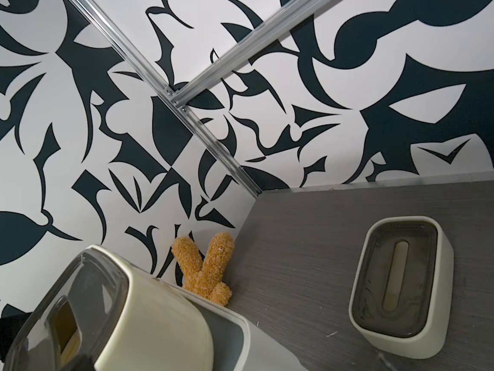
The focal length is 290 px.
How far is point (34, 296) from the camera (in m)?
0.667
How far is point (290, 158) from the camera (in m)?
0.820
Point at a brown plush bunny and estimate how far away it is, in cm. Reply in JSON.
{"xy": [202, 274], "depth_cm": 79.2}
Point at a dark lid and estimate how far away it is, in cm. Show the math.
Position in the image: (393, 283)
Edges: (386, 334), (404, 221)
Apparent size = sqrt((404 - 386)^2 + (334 - 221)^2) = 114 px
True size: about 18.1 cm
Distance from the camera = focal length * true size / apparent size = 290 * 18.1 / 114 = 46.0 cm
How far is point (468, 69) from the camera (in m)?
0.432
